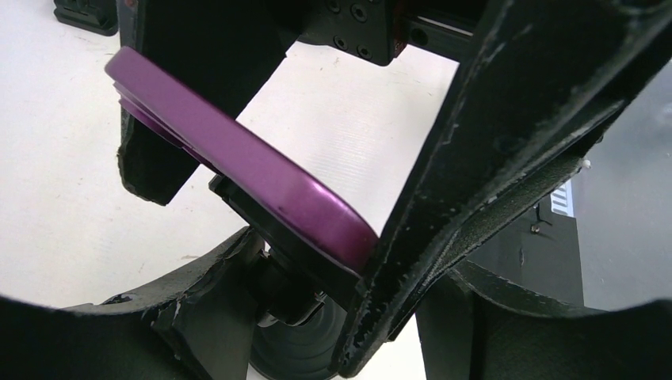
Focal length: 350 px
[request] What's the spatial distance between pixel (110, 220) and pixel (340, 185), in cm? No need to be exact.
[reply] ~22 cm
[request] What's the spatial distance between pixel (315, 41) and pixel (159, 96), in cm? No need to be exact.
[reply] ~7 cm
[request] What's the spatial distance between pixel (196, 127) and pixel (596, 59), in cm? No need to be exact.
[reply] ~6 cm
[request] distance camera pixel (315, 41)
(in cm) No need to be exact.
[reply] ~12 cm
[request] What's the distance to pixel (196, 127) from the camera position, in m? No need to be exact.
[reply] ~0.06 m
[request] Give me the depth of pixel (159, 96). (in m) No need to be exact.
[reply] ~0.07 m
